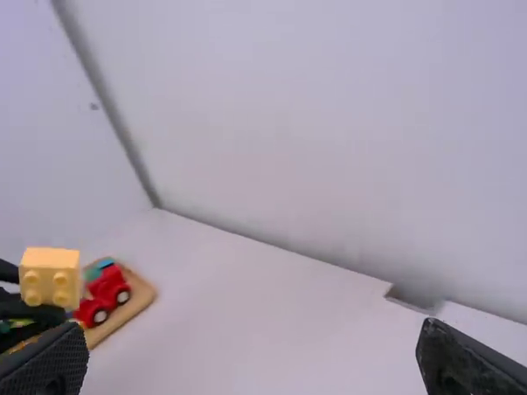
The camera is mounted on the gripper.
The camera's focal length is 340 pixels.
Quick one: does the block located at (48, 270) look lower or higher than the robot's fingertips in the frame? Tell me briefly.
In the frame, the block located at (48, 270) appears higher than the robot's fingertips.
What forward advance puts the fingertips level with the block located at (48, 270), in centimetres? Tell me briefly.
The block located at (48, 270): 10.7 centimetres.
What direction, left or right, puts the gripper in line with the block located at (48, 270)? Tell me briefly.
Hmm, left.
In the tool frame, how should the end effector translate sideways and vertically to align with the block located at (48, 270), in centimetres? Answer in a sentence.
It's 12.8 centimetres left and 5.4 centimetres down.
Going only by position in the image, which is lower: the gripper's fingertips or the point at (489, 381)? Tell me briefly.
The point at (489, 381) is lower in the image.
